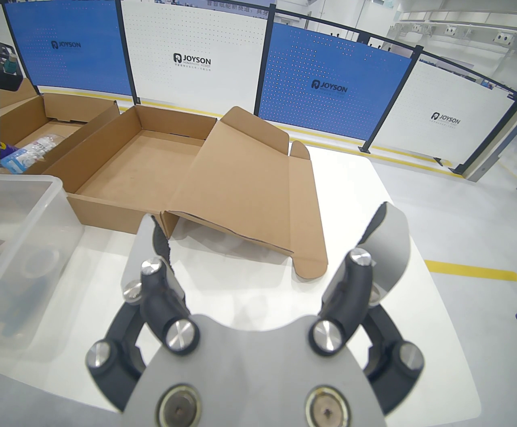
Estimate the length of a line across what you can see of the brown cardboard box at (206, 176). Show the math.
Real size ≈ 47.8 cm
Edges: (78, 145), (317, 203)
Size in pixels = √((317 - 78)² + (203 - 145)²) = 246 px
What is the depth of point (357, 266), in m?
0.077
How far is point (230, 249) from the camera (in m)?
0.314
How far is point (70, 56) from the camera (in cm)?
200.9
